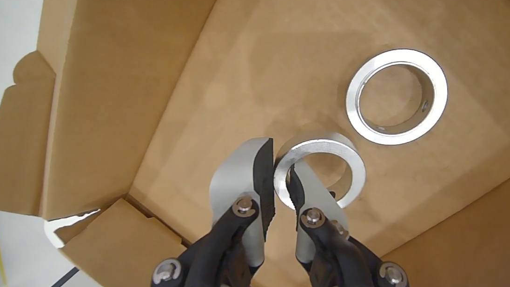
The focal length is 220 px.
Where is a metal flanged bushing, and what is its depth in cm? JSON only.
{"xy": [432, 79], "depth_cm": 10.5}
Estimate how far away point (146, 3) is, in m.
0.105
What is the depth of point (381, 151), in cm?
13.9
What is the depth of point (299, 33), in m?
0.125
